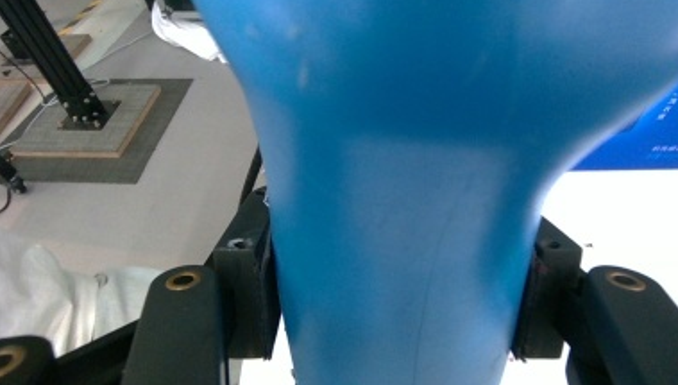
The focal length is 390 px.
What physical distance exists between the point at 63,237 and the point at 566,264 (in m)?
1.403

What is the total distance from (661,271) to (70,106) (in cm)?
169.8

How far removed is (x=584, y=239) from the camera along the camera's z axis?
30.2cm

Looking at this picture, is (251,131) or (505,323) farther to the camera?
(251,131)

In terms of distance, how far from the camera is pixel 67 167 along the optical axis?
1362 millimetres

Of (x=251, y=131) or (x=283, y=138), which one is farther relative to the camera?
(x=251, y=131)

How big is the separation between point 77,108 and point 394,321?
5.596ft

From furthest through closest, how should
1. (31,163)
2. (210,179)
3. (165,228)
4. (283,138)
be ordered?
(31,163), (210,179), (165,228), (283,138)

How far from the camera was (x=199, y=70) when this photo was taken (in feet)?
5.692

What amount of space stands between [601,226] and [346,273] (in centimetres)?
32.4

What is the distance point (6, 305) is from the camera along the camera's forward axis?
35.0cm

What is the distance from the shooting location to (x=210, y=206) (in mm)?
1212

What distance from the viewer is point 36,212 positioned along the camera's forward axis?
123.8 cm

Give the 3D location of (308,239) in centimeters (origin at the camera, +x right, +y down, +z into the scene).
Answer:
(-0.5, 0.7, 6.3)

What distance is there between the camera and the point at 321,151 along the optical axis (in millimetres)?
52

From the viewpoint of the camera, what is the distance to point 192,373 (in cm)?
5.0

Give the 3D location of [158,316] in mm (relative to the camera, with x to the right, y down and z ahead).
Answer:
(-28, 19, 61)

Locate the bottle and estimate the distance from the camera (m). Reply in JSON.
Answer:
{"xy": [403, 197], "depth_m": 0.053}
